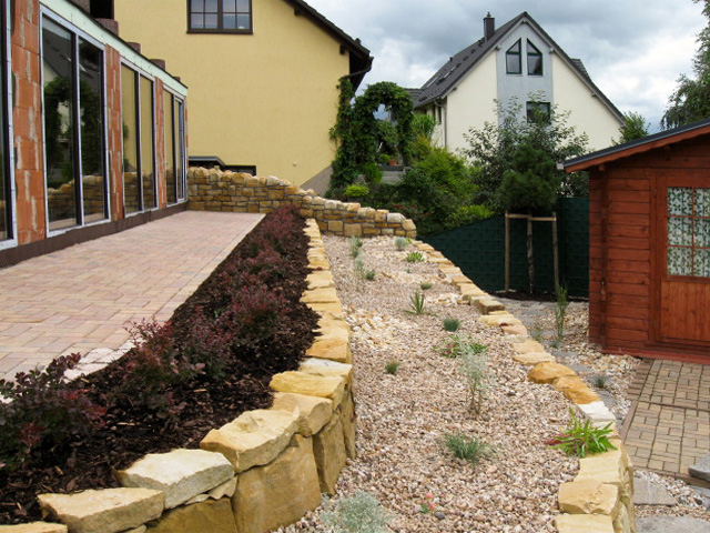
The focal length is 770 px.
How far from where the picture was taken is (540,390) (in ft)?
16.5

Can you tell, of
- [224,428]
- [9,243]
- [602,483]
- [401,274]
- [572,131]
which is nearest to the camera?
[224,428]

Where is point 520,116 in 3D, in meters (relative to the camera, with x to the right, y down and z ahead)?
(7.01, -6.35, 32.44)

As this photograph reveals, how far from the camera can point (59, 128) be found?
7.98 m

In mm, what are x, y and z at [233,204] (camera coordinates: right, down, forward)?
(-2443, -1238, 15438)

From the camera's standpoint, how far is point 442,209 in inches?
729

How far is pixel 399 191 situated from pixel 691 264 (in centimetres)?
1004

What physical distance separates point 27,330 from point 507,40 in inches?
1207

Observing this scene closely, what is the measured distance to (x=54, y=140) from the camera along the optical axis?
782cm

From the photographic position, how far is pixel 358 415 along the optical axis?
14.5ft

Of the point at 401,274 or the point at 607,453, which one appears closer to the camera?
the point at 607,453

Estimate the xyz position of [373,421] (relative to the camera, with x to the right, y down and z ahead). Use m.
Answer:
(0.10, 0.88, 4.37)

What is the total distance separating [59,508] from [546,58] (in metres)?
33.0

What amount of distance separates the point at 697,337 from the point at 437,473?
7115mm

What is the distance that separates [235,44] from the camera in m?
20.3

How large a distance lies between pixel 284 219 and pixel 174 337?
7.31 m

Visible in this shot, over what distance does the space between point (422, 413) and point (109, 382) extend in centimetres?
187

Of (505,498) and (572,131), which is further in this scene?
(572,131)

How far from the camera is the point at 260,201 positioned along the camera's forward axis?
15.3 m

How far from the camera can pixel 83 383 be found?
342 centimetres

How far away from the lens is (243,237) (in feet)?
32.8

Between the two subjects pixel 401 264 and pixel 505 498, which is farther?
pixel 401 264

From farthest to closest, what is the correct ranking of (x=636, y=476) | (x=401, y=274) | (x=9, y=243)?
(x=401, y=274) > (x=9, y=243) > (x=636, y=476)
